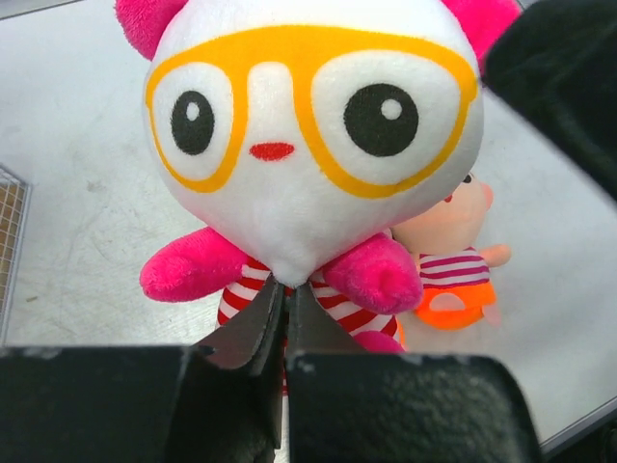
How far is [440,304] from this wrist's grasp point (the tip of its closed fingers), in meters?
0.23

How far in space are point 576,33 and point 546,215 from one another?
0.48m

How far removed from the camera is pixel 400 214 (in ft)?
0.39

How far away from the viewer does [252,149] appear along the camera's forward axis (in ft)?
0.33

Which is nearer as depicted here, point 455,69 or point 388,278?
point 455,69

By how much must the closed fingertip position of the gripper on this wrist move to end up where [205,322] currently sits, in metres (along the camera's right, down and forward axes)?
(-0.097, 0.071, 0.235)

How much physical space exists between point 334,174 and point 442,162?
1.23 inches

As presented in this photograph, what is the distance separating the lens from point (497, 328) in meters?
0.41

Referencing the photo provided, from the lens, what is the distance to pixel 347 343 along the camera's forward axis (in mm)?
80

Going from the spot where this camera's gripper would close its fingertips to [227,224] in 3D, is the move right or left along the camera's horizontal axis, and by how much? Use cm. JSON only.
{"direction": "left", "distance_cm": 2.0}

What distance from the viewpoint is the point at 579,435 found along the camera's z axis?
1.255 feet

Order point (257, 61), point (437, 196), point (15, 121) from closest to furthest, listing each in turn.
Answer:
point (257, 61) < point (437, 196) < point (15, 121)

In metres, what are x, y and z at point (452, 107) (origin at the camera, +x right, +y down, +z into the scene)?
(0.038, -0.033, 0.098)

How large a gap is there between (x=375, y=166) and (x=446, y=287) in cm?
27.2

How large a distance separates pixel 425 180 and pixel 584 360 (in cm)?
43.1

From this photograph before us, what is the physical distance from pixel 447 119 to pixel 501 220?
15.76 inches

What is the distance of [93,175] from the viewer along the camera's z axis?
418 millimetres

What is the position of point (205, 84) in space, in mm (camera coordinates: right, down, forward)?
(-27, -40, 99)

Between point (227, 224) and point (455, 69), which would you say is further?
point (227, 224)

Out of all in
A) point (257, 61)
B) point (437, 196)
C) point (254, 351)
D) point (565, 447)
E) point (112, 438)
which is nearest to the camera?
point (112, 438)

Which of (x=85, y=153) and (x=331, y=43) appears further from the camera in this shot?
(x=85, y=153)

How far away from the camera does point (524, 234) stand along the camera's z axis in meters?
0.45

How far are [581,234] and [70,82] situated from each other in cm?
64.2

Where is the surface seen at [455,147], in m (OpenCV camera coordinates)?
(0.041, -0.025, 0.105)

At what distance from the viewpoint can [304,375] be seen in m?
0.03

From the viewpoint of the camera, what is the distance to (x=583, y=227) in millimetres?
456

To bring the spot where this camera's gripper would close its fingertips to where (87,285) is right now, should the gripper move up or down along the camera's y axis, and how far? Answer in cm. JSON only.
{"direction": "down", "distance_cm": 3.4}
